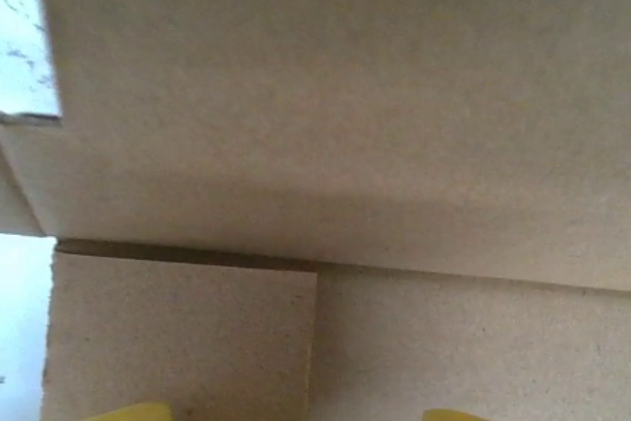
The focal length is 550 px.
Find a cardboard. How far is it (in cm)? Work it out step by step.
Position in the image: (210, 341)
Edge pixels: (44, 378), (306, 399)
Size in the image = √((306 - 44)² + (399 - 378)²) = 263 px
Physical size ≈ 4.8 cm
Depth = focal length × physical size / size in the image = 550 × 4.8 / 263 = 10.0 cm
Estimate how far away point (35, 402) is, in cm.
12.4
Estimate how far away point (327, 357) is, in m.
0.137
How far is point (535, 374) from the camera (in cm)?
15.0
